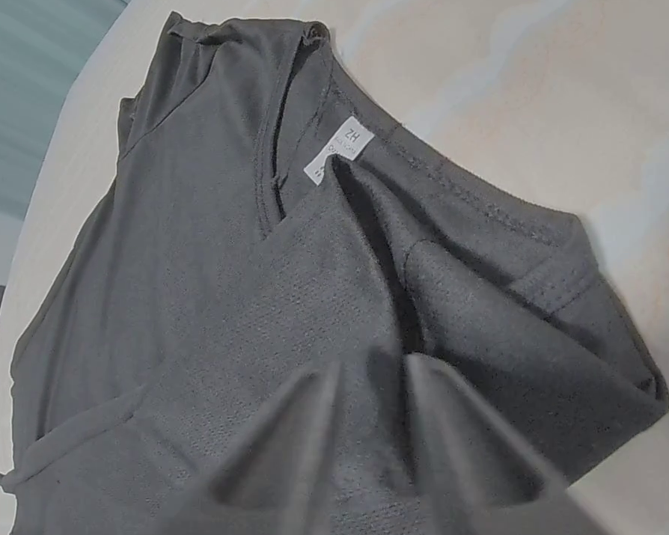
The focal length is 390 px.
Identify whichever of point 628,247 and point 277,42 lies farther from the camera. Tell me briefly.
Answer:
Point 277,42.
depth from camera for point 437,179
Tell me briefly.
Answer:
Roughly 0.125 m from the viewpoint.
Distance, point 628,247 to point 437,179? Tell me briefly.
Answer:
It's about 0.063 m.
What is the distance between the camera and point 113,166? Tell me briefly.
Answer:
Its depth is about 0.369 m.
